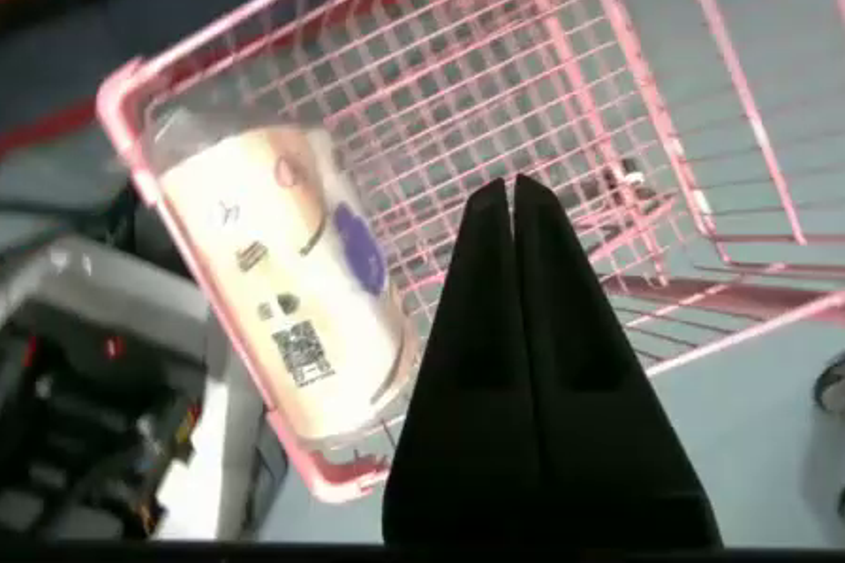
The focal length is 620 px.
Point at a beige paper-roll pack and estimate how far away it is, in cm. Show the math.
Position in the image: (259, 193)
Edge pixels: (233, 136), (366, 426)
Size in the image = √((366 − 233)² + (426 − 136)²) = 319 px
True size ≈ 18.7 cm
Depth = focal length × true size / size in the image = 620 × 18.7 / 319 = 36.3 cm
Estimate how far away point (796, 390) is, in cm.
126.2
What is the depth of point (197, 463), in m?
0.856
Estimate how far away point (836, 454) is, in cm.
129.5
